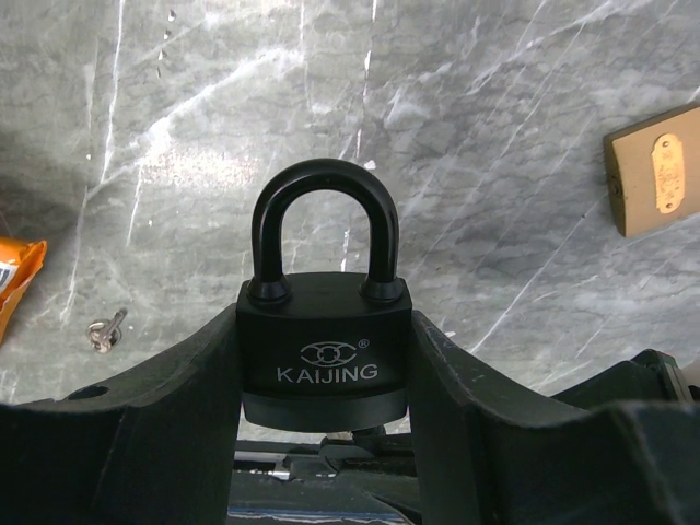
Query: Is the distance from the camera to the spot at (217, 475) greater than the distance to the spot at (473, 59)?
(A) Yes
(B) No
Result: B
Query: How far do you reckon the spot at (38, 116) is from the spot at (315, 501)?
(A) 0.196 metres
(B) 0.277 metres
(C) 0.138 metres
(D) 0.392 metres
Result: D
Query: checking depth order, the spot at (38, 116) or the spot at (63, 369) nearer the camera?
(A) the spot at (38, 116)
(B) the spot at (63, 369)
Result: A
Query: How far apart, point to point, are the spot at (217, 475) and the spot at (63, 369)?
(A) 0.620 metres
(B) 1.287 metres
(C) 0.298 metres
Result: C
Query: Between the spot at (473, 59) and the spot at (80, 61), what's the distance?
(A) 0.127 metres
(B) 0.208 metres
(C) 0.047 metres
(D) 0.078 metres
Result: B
